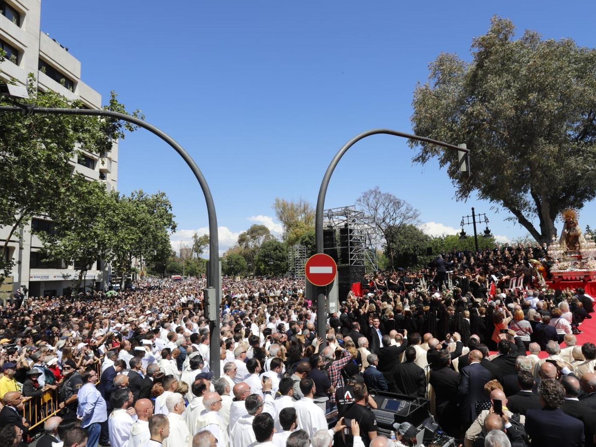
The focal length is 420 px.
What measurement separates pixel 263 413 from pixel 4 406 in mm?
4357

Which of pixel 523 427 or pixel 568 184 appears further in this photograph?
pixel 568 184

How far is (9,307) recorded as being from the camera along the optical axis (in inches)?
1056

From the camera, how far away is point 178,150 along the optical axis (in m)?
7.48

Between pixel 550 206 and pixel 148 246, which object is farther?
pixel 148 246

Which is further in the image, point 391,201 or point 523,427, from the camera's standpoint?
point 391,201

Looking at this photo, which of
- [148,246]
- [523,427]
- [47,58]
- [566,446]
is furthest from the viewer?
[148,246]

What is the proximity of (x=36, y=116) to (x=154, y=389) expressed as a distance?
47.1 feet

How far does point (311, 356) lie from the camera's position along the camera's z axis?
7.55 meters

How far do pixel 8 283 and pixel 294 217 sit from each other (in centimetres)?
4377

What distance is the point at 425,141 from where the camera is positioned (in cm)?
907

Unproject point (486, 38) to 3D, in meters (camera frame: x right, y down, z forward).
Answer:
(11.75, -11.52, 26.18)

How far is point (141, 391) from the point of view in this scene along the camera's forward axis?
24.4 feet

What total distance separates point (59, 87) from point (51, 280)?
61.6 ft

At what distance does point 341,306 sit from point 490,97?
17011mm

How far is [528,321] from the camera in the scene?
9.34 m

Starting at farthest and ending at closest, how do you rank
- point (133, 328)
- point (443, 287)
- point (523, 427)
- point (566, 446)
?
point (443, 287), point (133, 328), point (523, 427), point (566, 446)

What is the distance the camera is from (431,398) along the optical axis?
648cm

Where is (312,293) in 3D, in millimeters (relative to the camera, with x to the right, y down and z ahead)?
(307, 1417, 8375)

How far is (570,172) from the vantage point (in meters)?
24.3

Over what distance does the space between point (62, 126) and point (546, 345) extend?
17762 millimetres

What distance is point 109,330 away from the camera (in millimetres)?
14977

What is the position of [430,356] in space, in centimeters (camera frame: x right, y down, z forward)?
(208, 208, 646)
